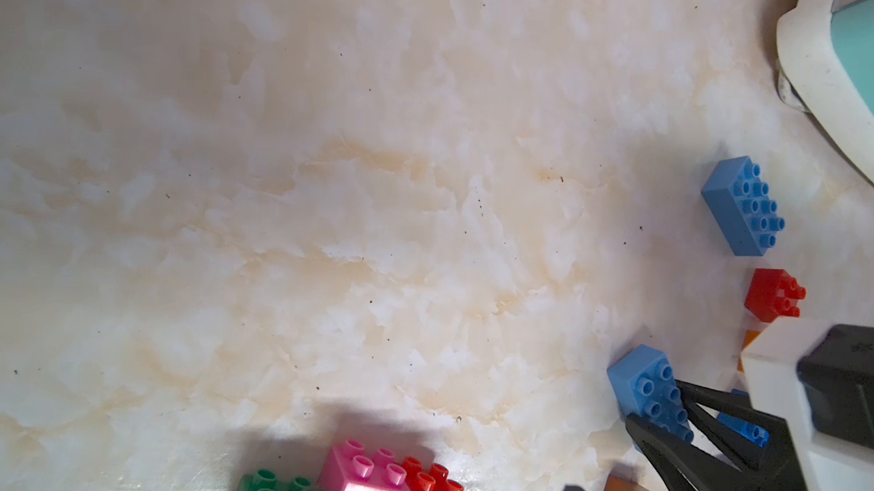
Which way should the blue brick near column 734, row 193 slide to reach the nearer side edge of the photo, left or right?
right
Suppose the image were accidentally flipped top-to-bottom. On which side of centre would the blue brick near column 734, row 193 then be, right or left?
right
